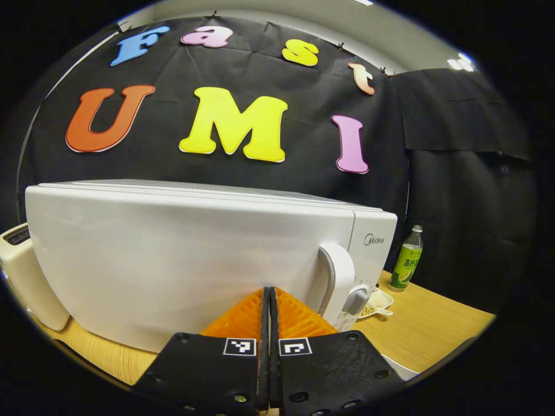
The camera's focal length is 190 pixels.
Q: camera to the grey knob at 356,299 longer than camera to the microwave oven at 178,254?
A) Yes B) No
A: A) Yes
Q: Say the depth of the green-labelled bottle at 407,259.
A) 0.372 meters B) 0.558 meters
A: A) 0.372 meters
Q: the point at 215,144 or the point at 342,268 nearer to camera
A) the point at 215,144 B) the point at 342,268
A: B) the point at 342,268
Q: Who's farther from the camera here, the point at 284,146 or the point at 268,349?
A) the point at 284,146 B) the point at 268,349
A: A) the point at 284,146
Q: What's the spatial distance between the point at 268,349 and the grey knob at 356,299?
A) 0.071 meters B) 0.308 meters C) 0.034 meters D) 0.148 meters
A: D) 0.148 meters
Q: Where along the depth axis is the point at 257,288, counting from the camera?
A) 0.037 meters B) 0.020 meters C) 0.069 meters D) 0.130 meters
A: D) 0.130 meters
